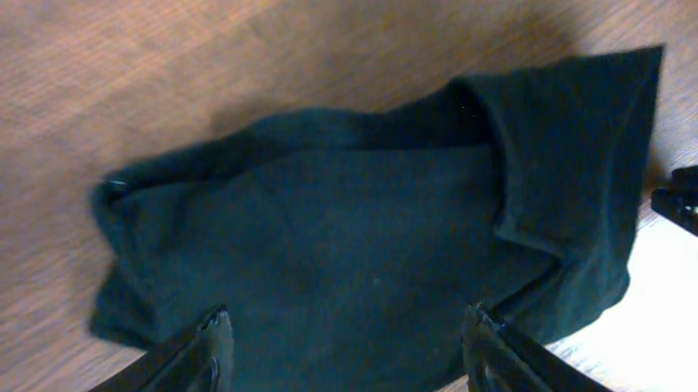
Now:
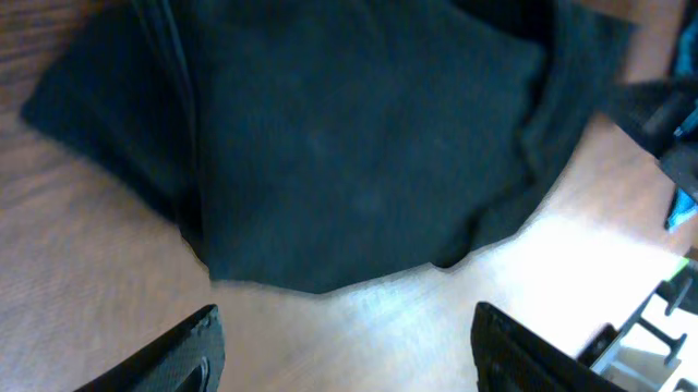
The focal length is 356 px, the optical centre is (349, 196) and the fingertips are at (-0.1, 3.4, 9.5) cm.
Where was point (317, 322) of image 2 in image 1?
out of view
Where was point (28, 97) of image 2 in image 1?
[87, 316]
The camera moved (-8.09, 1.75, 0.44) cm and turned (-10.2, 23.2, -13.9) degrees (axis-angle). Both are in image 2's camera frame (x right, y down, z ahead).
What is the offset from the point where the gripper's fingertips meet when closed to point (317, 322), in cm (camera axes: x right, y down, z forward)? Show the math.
Same point in image 1: out of view, so can't triangulate
Depth: about 18.8 cm
Right of the camera = (x - centre x) * depth / focal length = (317 - 349) * 18.8 / 356 = -1.7 cm
Down from the camera = (y - centre y) * depth / focal length = (322 - 196) * 18.8 / 356 = 6.7 cm
From the fingertips = (right, down, depth) - fingertips = (-1.7, 6.7, 18.8) - (-0.1, 3.4, 9.5) = (-1.6, 3.3, 9.3) cm
Is that point where the fingertips would close? no
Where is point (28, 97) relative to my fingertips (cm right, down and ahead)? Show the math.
Same point in image 1: (87, 316)
Lens distortion: small
With the camera's turn undone = (87, 316) rotated by (10.2, -23.2, 13.9) degrees = (-266, 173)
Shift in x = -266 - 28 = -294 px
Pixels from centre = -266 - 349 = -615 px
Depth = (focal length * move right - pixels from centre * move ahead) / shift = (356 * (-8.09) - (-615) * 0.44) / (-294) = (-2880.04 - (-270.6)) / (-294) = -2609.44 / (-294) = 8.9 cm
Right of the camera = (x - centre x) * depth / focal length = (28 - 349) * 8.9 / 356 = -8.0 cm
Down from the camera = (y - centre y) * depth / focal length = (97 - 196) * 8.9 / 356 = -2.5 cm
From the fingertips = (right, down, depth) - fingertips = (-8.0, -2.5, 8.9) - (-0.1, 3.4, 9.5) = (-7.9, -5.9, -0.6) cm
Is that point where the fingertips would close? no
